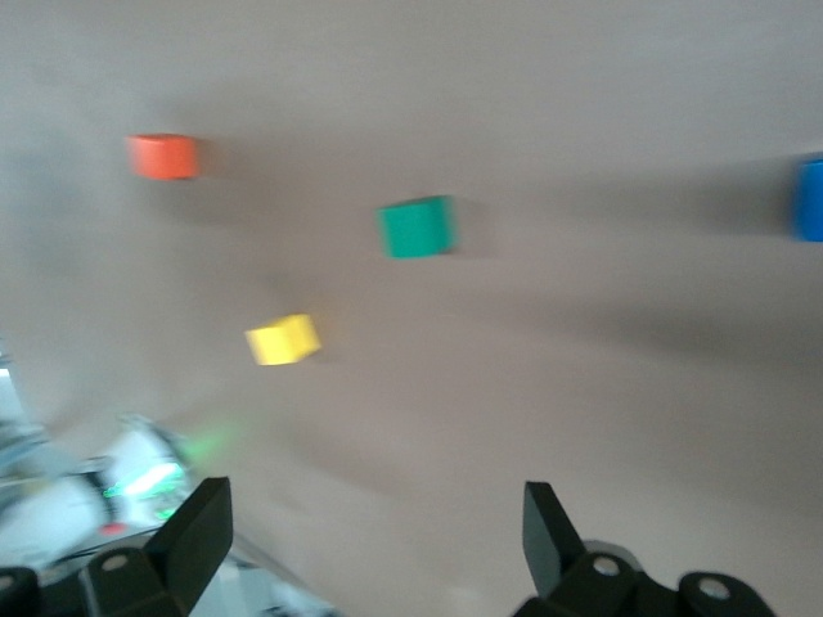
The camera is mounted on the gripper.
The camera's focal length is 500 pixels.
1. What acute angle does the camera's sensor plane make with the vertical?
Around 51°
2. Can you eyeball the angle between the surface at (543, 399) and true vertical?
Around 90°
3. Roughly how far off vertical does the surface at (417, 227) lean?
Around 88°
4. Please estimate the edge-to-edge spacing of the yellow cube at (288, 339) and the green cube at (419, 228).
Around 177 millimeters
